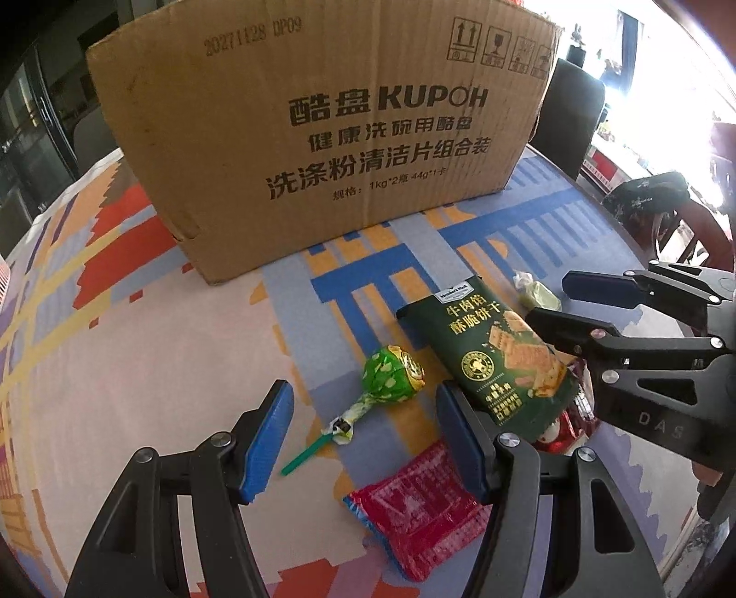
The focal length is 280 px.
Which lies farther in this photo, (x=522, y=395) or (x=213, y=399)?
(x=213, y=399)

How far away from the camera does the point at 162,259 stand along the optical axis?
0.17m

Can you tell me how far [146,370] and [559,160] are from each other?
0.73 meters

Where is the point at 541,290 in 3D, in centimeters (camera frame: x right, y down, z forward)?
(10.3, -1.3, 14.2)

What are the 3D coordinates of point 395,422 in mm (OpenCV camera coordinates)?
(14, 49, 121)

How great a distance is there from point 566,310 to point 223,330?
20.6 centimetres

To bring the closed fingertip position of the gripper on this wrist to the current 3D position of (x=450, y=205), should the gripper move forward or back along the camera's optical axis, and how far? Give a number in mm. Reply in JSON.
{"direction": "forward", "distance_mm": 56}

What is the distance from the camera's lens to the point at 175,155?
7.6 cm

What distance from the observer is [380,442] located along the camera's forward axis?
0.12 meters

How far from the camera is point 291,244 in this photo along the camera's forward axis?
0.505 ft

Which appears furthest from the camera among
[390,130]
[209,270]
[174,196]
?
[209,270]

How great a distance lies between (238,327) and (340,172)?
9.6cm

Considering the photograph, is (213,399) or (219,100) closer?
(219,100)

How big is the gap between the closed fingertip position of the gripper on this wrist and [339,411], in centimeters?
1.7

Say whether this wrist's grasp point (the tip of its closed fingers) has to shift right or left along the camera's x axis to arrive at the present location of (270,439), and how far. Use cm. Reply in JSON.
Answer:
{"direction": "left", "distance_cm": 3.2}

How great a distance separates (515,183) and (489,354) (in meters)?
0.18

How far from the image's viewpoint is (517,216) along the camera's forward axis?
0.19 m

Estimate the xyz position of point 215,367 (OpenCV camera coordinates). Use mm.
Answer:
(-78, 29, 131)

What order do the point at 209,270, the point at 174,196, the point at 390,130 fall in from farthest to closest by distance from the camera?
the point at 209,270, the point at 390,130, the point at 174,196

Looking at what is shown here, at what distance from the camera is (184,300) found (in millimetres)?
150

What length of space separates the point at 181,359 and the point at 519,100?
24.6cm

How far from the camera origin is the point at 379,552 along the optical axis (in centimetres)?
9.1

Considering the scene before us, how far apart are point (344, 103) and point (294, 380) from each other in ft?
0.41

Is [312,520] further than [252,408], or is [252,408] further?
[252,408]

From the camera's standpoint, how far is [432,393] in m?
0.13

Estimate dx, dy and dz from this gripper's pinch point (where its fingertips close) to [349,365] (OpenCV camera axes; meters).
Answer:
(-0.007, -0.009, 0.003)

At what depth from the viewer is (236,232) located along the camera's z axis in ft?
0.41
